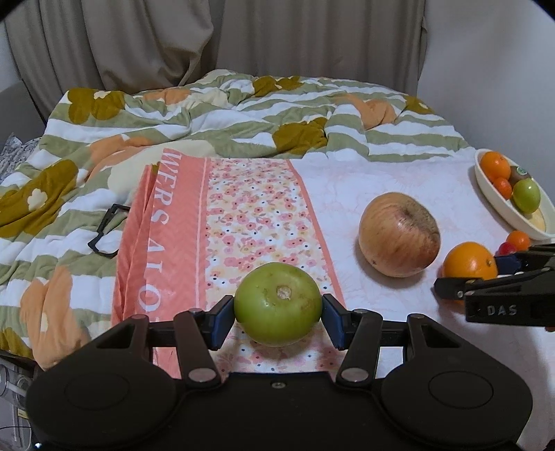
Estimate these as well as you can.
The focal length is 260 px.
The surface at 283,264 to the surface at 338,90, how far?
0.997 m
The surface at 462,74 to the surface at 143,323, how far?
1.375 m
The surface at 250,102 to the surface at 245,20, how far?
0.521 m
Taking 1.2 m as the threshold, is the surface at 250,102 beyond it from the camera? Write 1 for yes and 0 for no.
0
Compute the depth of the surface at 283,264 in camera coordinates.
0.154 m
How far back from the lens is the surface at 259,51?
1.048 m
